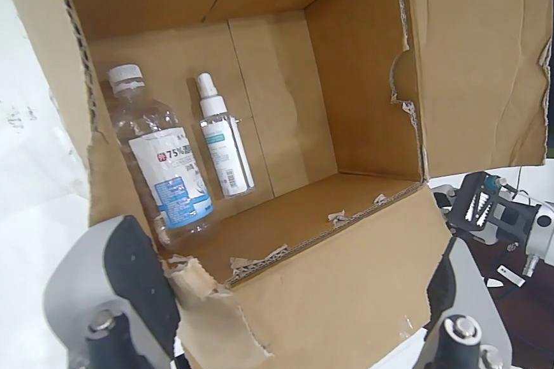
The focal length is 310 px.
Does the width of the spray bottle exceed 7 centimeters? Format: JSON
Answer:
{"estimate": false}
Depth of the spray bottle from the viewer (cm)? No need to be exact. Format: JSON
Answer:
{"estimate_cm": 33}
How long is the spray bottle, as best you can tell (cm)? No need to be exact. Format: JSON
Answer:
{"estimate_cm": 14}
